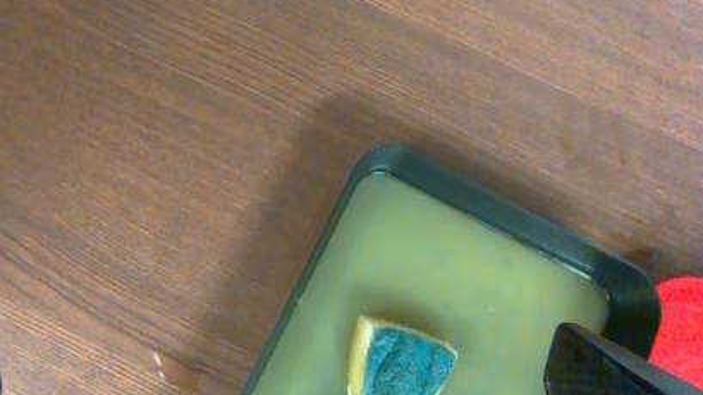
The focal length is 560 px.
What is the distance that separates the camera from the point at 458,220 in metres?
0.364

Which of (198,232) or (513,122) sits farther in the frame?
(513,122)

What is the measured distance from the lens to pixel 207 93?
354mm

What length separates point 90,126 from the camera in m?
0.336

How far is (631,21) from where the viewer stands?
0.419 m

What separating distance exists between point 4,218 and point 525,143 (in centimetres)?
33.7

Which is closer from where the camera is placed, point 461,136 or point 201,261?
point 201,261

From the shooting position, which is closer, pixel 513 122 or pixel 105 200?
pixel 105 200

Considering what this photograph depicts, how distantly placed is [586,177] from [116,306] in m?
0.311

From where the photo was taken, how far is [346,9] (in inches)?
15.06

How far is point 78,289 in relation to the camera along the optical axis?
1.043 feet

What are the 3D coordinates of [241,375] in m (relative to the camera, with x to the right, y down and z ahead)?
(-0.065, 0.104, 0.328)

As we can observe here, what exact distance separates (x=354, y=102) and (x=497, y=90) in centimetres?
9.9

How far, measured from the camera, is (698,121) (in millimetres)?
413

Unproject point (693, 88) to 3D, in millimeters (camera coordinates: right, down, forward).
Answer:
(236, -77, 417)

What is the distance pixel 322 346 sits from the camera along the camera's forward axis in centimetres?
33.5

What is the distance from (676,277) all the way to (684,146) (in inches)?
3.53

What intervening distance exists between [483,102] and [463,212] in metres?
0.079

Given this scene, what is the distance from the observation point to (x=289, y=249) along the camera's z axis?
346mm

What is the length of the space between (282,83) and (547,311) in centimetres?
21.8

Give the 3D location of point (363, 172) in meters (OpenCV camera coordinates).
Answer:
(0.006, -0.016, 0.351)
